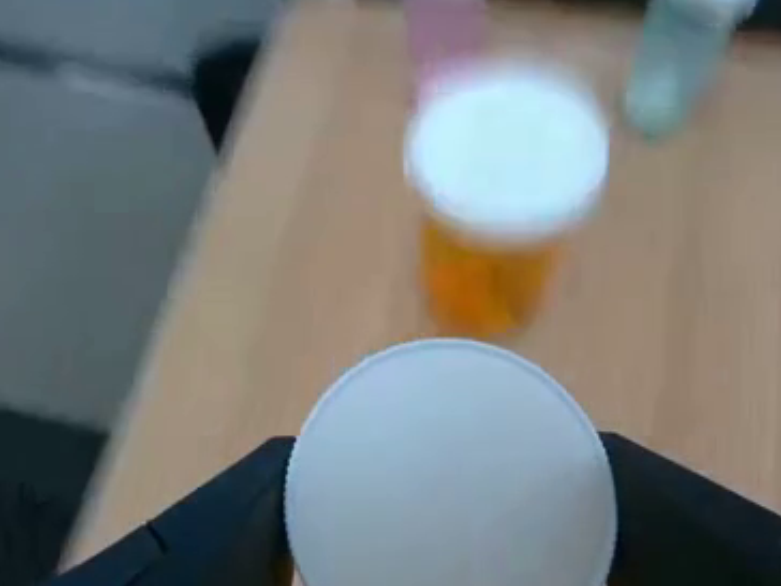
> I'm trying to aim at the pink bottle near (445,7) — tell me the sideways and up/down shift. Report lengths in metres.
0.009 metres right and 0.079 metres up.
> I'm trying to aim at the pale green bottle near (683,33) — tell me the sideways and up/down shift. Report lengths in metres.
0.078 metres right and 0.073 metres up.
> Say how far the tool tip is from the white round cap. Report lengths in metres.
It measures 0.018 metres.
> How far ahead of the fingertips, along the gripper's axis, is the pink bottle near (445,7), in metres?
The pink bottle near (445,7) is 0.120 metres ahead.
> Distance of the pale green bottle near (683,33) from the lens, in metres?
Estimated at 0.198 metres.
